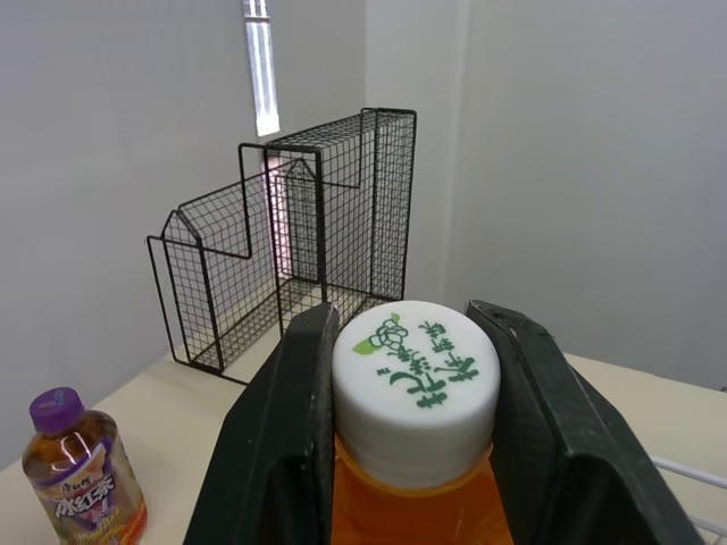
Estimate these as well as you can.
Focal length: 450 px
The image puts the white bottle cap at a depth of 7.6 centimetres.
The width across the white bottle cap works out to 2.7 centimetres.
